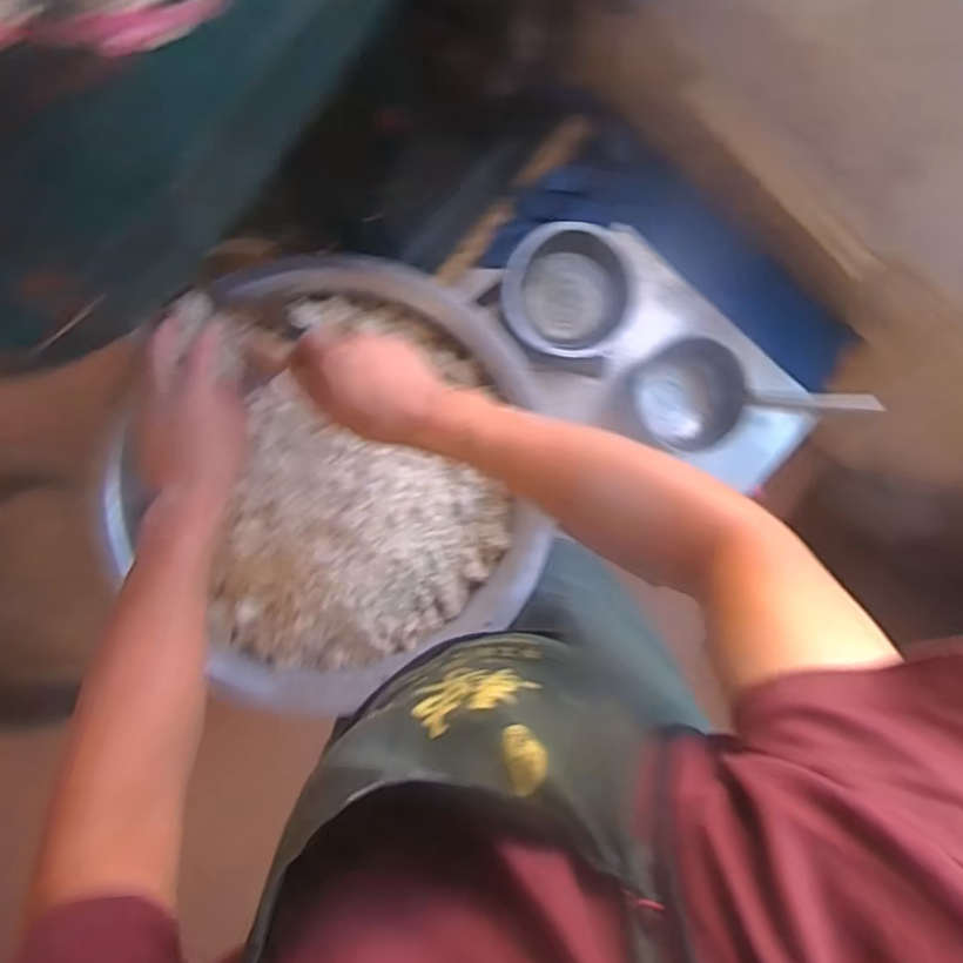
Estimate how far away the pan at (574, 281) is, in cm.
97.1
